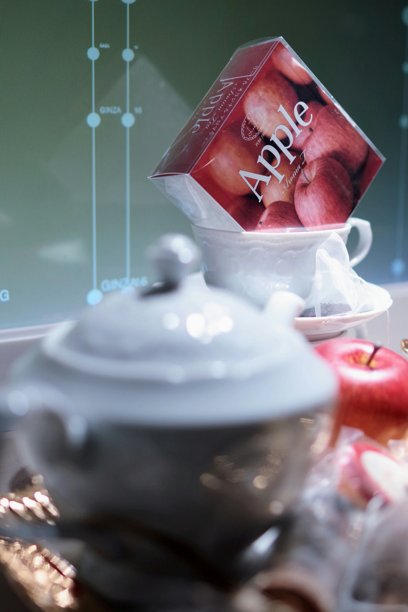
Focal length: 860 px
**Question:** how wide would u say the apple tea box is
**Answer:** 10.8 centimetres.

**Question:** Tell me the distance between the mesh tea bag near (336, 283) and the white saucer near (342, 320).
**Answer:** 2.9 centimetres.

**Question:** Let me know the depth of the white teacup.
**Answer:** 49.1 centimetres.

